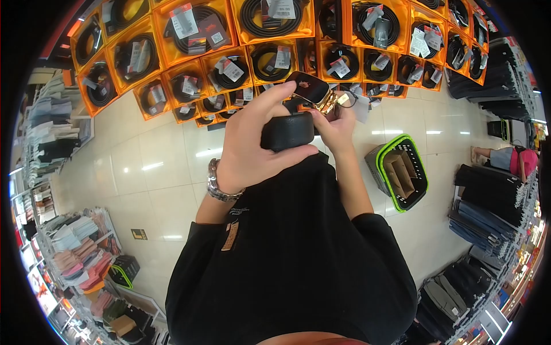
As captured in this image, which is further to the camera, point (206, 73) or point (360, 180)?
point (206, 73)

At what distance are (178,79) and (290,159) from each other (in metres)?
0.55

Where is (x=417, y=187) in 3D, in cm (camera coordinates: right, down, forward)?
(106.9, 5.8, 110.7)

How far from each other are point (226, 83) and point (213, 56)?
0.362 ft

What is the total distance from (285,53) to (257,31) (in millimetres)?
219

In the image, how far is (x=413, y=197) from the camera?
1.10 m

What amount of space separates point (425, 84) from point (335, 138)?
66.0 centimetres

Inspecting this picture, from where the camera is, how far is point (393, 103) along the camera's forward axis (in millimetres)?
1302

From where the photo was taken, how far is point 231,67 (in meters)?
0.46

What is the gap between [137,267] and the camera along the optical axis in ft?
5.34

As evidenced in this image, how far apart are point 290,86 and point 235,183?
0.13 meters

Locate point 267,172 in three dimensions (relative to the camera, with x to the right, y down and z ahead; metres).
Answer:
(-0.015, -0.008, 0.193)

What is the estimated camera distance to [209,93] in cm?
51.3

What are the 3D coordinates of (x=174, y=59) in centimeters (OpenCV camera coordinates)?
(-23.6, -26.5, 26.7)

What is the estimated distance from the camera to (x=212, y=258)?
8.83 inches

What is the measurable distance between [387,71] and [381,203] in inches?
53.29

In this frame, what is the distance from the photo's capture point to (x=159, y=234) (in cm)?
162.5

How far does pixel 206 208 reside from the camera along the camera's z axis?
311 mm

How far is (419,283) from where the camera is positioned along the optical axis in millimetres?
2081
